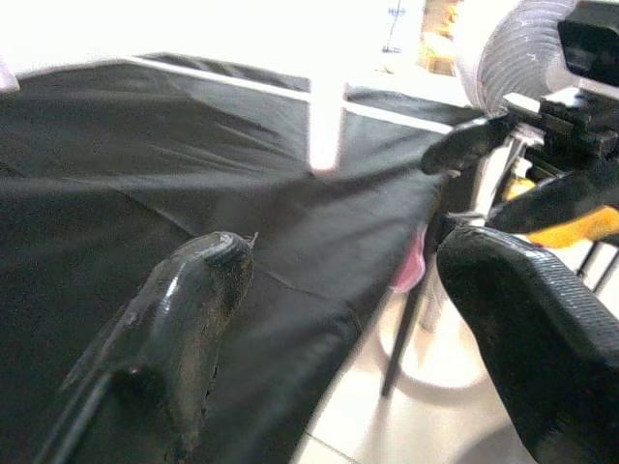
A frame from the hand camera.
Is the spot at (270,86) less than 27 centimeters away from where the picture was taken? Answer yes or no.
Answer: No.
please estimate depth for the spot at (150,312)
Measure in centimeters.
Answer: About 6.3 centimeters.
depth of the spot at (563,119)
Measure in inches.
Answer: About 8.5 inches.
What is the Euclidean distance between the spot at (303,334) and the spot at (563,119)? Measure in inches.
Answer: About 7.3 inches.
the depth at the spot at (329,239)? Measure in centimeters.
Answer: About 28.4 centimeters.
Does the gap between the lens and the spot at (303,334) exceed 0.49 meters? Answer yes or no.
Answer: No.
